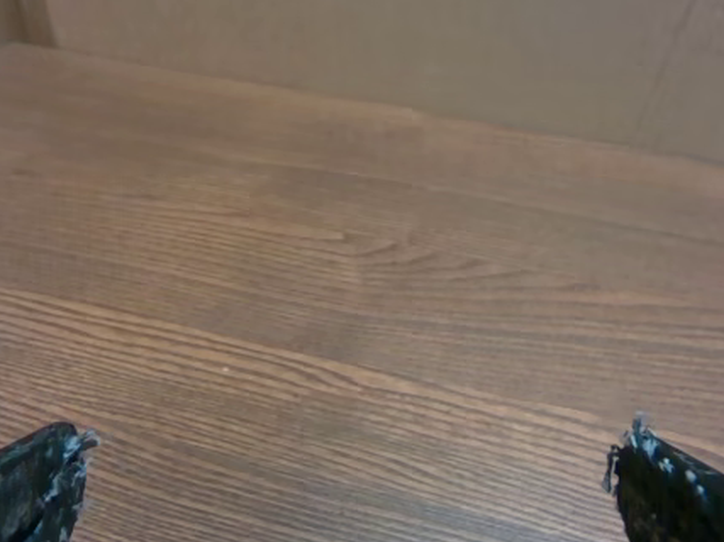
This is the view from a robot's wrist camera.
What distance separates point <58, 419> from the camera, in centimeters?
26.9 centimeters.
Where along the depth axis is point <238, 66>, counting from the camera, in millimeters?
614 millimeters.
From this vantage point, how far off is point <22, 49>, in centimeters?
63.4 centimeters.
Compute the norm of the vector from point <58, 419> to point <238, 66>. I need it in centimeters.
45.9 centimeters.
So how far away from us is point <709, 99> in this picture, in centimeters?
53.5 centimeters.
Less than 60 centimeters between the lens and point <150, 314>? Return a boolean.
True
